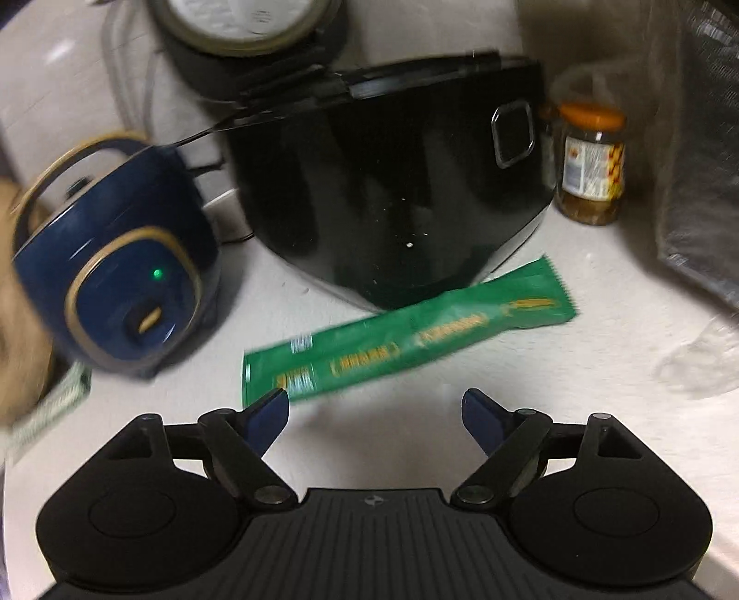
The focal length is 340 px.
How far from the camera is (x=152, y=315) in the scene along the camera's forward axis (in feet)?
0.779

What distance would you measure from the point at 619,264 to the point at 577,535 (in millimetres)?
284

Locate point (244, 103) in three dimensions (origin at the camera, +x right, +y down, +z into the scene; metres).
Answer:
(-0.153, -0.246, 0.334)

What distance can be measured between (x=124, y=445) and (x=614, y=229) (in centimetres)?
38.8

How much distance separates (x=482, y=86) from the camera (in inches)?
6.23

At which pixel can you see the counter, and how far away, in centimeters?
(415, 438), 19.3 centimeters

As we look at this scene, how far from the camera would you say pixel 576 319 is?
22.1 cm

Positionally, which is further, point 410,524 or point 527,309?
point 527,309

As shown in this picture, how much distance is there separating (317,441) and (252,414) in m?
0.118

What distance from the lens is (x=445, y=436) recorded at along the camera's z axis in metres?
0.189

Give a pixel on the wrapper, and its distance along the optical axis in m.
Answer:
[406,350], 0.213 m

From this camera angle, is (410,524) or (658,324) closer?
(410,524)

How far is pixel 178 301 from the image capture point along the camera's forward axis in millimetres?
253

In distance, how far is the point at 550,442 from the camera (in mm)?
78

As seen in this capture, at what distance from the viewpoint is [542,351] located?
0.212 metres

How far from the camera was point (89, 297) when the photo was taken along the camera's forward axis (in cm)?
19.2

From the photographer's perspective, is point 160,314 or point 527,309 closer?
point 527,309

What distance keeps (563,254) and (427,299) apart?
0.148 meters

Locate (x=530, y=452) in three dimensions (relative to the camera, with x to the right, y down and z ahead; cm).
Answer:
(3.6, 3.3, 6.9)
